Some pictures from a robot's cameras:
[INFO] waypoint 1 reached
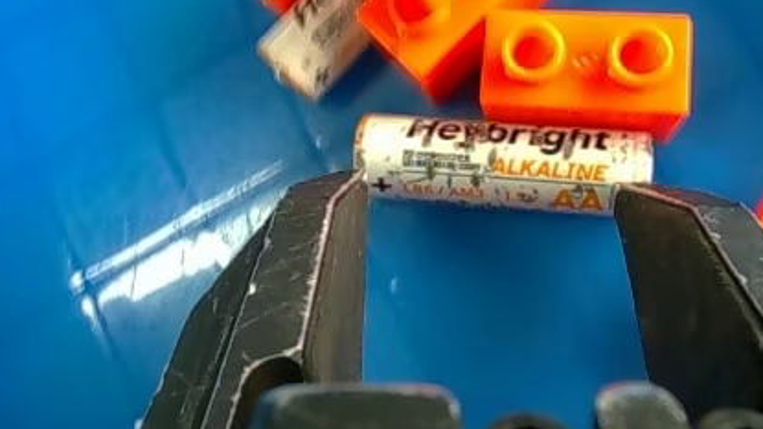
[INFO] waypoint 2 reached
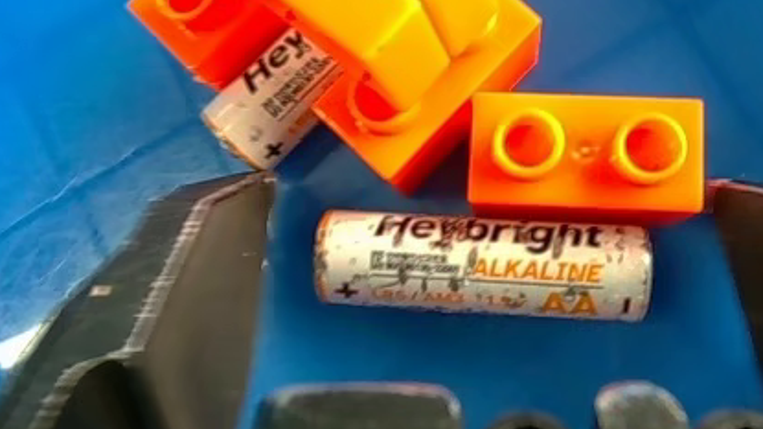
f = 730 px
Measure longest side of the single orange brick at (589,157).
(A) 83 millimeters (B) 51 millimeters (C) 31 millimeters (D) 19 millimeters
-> (C) 31 millimeters
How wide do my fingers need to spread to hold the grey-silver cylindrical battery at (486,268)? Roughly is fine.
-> 13 millimeters
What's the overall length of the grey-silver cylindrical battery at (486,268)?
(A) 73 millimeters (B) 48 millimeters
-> (B) 48 millimeters
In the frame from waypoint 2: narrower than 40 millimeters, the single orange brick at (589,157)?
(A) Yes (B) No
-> (A) Yes
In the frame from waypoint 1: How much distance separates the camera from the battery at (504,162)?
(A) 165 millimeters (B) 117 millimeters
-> (B) 117 millimeters
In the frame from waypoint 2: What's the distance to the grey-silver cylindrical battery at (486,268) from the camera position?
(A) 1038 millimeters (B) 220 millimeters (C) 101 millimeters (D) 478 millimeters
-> (C) 101 millimeters
